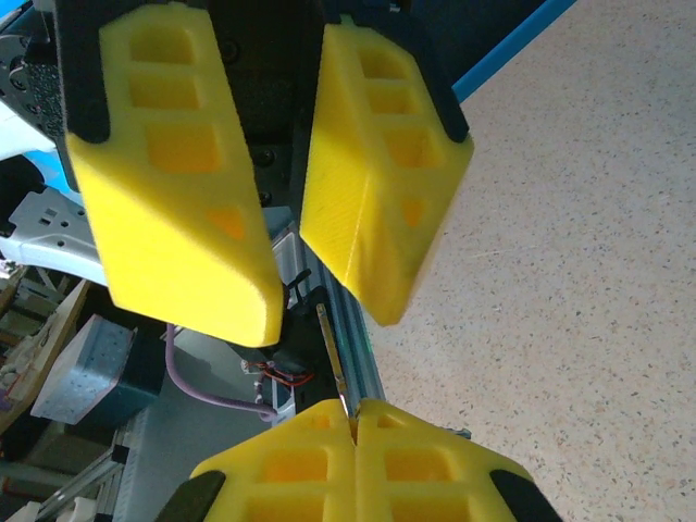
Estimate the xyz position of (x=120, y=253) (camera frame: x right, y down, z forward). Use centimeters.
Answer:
(-3.7, -0.2, 6.8)

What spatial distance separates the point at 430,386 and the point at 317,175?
0.330m

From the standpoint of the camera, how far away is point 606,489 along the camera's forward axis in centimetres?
26.6

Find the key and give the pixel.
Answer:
[335,352]

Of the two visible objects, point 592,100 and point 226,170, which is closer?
point 226,170

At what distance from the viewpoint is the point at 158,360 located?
81.2 cm

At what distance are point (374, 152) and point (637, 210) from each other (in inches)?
14.05

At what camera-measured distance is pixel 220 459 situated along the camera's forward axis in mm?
67

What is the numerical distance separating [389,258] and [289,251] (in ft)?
2.192

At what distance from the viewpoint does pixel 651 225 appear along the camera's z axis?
333 millimetres

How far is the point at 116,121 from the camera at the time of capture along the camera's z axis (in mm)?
65

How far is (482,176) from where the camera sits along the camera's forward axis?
19.61 inches

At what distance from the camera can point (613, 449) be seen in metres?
0.275

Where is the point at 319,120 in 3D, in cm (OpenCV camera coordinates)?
(-0.7, -3.5, 10.3)

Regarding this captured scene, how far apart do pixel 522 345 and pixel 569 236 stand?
10.9 centimetres

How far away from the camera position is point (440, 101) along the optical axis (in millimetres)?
91

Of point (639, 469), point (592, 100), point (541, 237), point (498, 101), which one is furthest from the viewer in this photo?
point (498, 101)

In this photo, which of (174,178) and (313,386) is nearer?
(174,178)
